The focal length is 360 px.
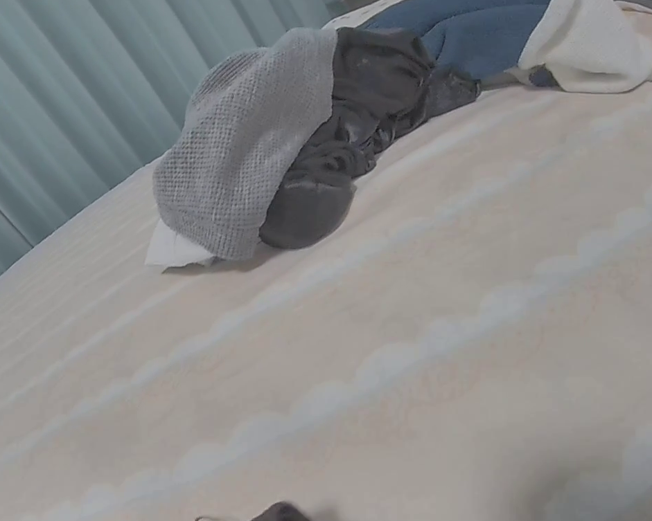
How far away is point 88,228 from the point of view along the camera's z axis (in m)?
0.649

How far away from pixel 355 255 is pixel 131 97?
133.1 centimetres

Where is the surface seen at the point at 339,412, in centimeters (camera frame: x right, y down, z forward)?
(0.7, 5.5, 12.5)

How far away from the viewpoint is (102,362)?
0.683 ft

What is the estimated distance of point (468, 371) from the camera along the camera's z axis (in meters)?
0.123

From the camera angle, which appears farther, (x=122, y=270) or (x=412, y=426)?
(x=122, y=270)

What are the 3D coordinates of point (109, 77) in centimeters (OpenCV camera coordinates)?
(-71.4, -70.1, 110.4)

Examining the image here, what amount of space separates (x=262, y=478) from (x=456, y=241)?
0.141 m

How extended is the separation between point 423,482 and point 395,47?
322 mm

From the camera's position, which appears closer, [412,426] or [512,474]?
[512,474]

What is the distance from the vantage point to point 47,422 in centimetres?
17.6

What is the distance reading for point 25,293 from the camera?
503mm

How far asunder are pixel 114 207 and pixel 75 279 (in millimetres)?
344

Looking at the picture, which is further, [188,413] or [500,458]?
[188,413]

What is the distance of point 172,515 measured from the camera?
0.104 metres

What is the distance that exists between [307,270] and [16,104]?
4.760 feet

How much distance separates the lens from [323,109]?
26.9 centimetres

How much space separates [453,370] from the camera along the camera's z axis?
0.413 feet

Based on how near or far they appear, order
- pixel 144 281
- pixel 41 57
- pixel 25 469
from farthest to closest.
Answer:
pixel 41 57 > pixel 144 281 > pixel 25 469

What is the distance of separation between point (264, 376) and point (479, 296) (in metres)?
0.097

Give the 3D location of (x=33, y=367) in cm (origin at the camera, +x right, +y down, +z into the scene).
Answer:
(-26.7, 8.9, 24.9)

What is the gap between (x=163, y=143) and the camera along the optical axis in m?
1.279

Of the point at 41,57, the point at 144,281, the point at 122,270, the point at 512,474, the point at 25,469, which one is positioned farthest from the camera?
the point at 41,57
